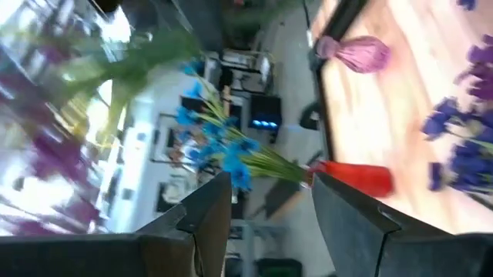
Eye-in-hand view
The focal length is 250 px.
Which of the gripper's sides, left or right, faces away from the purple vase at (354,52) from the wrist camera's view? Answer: Left
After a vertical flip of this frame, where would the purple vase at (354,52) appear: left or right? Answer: Right
